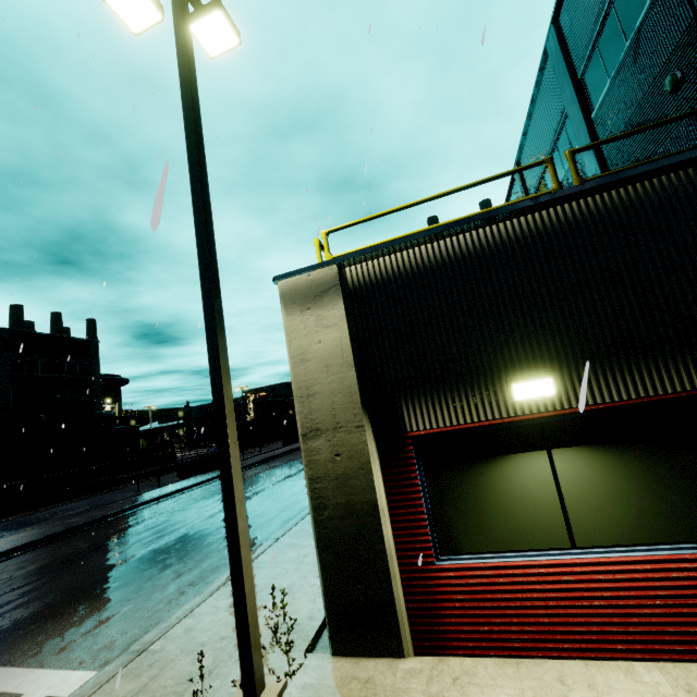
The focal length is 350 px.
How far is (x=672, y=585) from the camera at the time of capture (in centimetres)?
354

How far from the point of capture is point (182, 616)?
5.76 meters

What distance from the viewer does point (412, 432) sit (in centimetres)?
447

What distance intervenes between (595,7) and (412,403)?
13.5 meters

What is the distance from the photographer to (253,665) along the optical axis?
371cm

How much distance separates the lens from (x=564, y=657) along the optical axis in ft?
12.3

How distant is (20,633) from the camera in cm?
680

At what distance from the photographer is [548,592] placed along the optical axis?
3844 millimetres

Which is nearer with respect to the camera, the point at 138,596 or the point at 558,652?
the point at 558,652

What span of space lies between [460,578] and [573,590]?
1.17 m

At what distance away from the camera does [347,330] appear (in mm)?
4664

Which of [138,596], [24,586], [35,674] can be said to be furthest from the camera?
[24,586]

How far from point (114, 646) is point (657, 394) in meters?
8.69

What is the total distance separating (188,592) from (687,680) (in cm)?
790

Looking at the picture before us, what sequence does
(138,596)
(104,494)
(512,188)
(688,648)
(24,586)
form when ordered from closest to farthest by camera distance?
1. (688,648)
2. (138,596)
3. (24,586)
4. (512,188)
5. (104,494)

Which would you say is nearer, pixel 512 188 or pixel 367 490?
pixel 367 490

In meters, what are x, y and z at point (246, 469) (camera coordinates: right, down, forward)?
(-7.73, 9.22, 26.45)

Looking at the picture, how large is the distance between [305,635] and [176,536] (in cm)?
897

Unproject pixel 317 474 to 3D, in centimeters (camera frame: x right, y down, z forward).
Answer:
(-41, 165, 456)

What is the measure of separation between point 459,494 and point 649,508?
197 cm

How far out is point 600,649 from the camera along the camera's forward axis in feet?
12.0

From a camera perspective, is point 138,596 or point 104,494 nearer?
point 138,596

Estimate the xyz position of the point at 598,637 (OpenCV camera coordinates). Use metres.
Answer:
(2.63, 3.04, 3.67)
